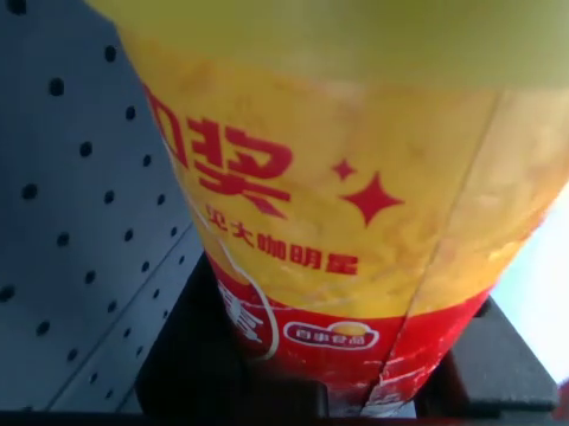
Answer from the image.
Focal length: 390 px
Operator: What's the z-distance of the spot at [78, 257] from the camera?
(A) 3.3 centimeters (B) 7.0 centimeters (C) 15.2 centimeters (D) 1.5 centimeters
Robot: (C)
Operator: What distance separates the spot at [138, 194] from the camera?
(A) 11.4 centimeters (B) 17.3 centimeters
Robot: (B)
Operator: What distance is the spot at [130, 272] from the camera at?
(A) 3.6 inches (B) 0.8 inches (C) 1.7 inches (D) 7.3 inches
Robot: (D)
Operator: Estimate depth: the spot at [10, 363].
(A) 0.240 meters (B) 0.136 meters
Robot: (B)
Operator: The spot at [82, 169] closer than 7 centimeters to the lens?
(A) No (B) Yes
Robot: (A)
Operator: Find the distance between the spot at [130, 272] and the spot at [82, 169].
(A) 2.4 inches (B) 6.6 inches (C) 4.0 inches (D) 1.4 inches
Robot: (A)
